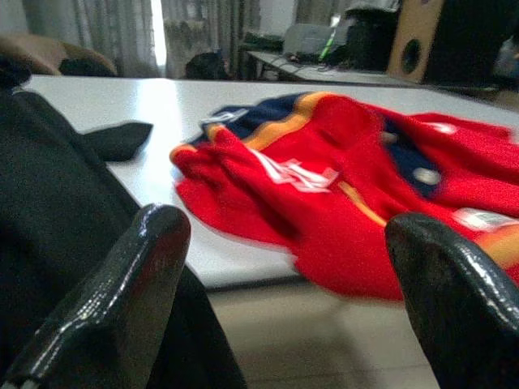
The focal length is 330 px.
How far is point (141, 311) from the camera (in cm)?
6.7
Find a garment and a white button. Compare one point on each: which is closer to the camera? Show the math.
Garment: at (272, 194), depth ~ 20.5 cm
White button: at (426, 176), depth ~ 28.7 cm
Depths: 20.5 < 28.7
Closer to the camera: garment
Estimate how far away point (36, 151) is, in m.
0.200
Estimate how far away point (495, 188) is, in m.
0.274
